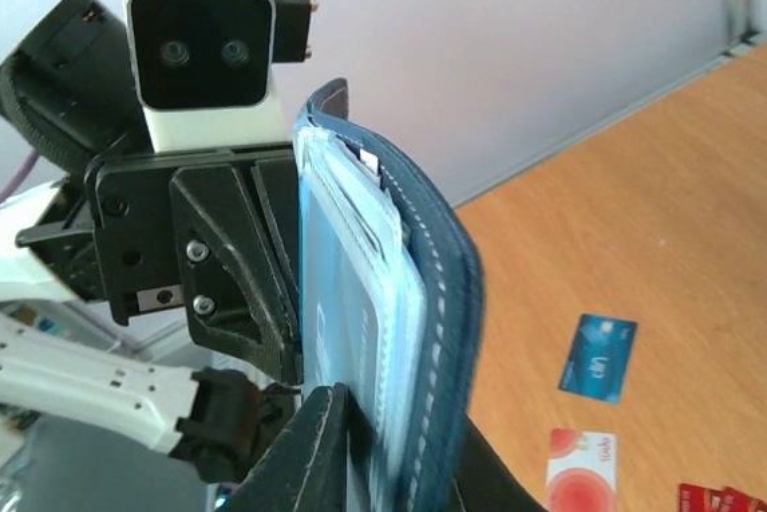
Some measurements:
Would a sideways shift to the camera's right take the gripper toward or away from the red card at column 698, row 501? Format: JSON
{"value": "toward"}

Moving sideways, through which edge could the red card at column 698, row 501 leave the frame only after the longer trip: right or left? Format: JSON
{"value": "left"}

